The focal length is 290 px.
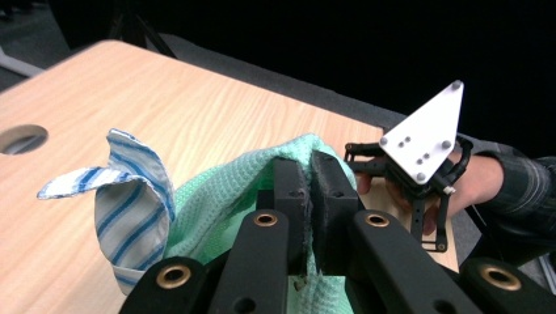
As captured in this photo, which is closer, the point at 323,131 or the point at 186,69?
the point at 323,131

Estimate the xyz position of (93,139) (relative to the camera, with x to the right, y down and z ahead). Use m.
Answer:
(-0.225, -0.022, 0.345)

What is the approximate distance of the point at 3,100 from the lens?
1.186 feet

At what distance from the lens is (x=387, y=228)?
0.067 metres

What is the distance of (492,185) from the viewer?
307 millimetres

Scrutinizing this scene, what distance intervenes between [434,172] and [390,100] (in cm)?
123.7

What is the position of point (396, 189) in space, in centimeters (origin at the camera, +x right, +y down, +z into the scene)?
(14.8, 4.0, 35.4)

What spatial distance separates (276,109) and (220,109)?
0.281 ft

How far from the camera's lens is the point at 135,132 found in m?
0.364

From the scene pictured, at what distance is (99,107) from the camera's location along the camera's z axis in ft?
1.254

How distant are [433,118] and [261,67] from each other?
1318 millimetres

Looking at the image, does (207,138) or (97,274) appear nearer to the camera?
(97,274)

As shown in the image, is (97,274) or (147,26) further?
(147,26)

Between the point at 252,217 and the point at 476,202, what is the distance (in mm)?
326

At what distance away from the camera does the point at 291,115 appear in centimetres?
44.6

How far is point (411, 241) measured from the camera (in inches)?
2.48

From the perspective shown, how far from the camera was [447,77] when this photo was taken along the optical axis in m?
1.209
